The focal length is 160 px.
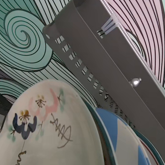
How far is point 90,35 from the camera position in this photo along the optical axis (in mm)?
197

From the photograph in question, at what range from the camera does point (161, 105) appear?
345mm

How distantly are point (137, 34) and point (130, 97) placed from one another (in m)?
0.159

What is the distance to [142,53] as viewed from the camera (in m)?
0.341

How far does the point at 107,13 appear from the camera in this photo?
28.8cm

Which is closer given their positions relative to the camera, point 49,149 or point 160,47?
point 49,149

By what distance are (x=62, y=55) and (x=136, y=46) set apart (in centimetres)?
18.4

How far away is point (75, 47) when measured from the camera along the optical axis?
0.211 m

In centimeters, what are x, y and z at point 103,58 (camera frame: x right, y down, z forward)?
(2.8, -2.9, 20.6)

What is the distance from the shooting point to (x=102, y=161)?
88 mm

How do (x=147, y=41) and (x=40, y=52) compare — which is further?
(x=40, y=52)

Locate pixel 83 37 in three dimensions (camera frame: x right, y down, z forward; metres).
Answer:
(0.003, -0.052, 0.201)

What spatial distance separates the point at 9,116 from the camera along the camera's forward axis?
214 mm

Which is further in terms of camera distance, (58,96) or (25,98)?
(25,98)

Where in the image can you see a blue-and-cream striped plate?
(126, 155)

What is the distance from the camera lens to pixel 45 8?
0.358 metres

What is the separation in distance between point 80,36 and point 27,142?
0.127m

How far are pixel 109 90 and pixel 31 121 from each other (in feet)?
0.358
